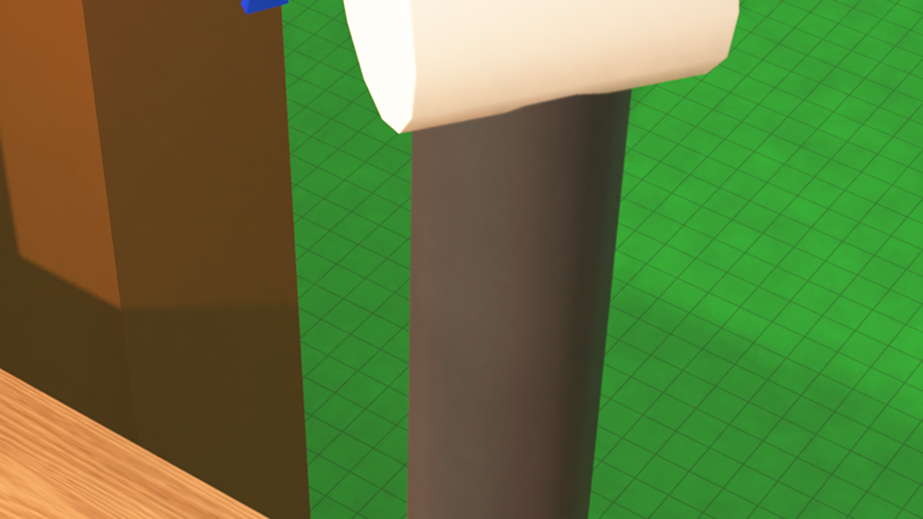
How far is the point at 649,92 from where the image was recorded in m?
2.838

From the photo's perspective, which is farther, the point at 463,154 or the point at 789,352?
the point at 789,352

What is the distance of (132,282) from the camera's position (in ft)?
5.618

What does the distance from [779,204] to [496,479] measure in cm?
187.6

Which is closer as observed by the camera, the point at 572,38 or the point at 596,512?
the point at 572,38

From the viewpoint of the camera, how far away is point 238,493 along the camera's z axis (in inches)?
77.91

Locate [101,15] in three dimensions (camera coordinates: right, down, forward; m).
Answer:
(-0.238, -0.161, 1.551)

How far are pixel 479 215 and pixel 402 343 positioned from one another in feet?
5.785

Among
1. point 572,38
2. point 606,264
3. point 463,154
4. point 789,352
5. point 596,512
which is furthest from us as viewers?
point 789,352

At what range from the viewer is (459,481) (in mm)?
857

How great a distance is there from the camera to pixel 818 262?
2615mm

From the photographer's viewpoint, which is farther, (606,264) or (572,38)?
(606,264)

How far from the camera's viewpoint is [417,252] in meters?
0.799

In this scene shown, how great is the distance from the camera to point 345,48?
2.900m

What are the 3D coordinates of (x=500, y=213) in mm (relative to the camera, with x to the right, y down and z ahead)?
(12, -15, 755)

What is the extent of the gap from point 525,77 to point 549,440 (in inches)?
7.34

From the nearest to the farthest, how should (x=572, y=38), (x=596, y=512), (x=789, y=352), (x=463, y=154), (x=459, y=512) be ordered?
(x=572, y=38) < (x=463, y=154) < (x=459, y=512) < (x=596, y=512) < (x=789, y=352)

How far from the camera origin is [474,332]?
798 millimetres

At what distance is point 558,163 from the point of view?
0.741 meters

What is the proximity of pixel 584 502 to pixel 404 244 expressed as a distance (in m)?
1.746

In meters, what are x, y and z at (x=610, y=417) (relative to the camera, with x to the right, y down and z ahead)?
(0.154, 0.164, 2.437)

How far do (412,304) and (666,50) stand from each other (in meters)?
0.160

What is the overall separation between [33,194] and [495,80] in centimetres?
105.3
